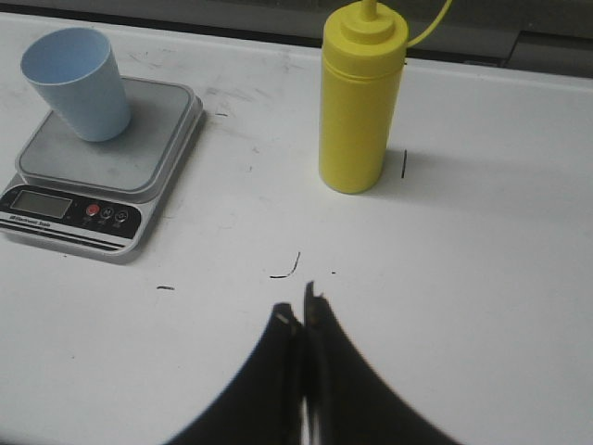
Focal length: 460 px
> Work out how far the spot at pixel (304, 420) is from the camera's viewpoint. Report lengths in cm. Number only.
11.5
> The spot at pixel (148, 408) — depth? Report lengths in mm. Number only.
345
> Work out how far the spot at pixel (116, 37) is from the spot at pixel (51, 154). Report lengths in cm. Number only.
23.3
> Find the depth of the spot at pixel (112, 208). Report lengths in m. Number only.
0.419
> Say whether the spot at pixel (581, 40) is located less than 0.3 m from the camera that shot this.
no
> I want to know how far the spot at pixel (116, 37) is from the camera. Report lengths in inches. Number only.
23.5
